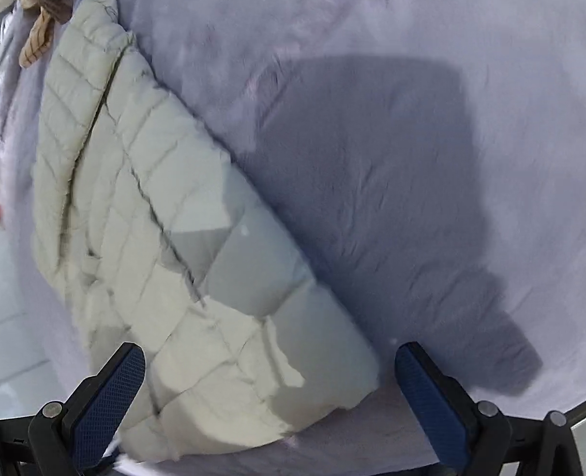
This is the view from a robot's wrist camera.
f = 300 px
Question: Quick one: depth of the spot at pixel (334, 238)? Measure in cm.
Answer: Roughly 14.7 cm.

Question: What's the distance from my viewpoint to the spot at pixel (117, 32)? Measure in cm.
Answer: Roughly 17.5 cm.

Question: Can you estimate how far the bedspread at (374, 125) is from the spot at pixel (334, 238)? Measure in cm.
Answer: Roughly 5.9 cm.

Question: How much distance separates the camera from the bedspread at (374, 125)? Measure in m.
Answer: Roughly 0.126 m.

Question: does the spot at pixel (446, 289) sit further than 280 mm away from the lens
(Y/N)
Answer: N.

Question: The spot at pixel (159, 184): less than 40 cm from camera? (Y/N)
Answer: Y.

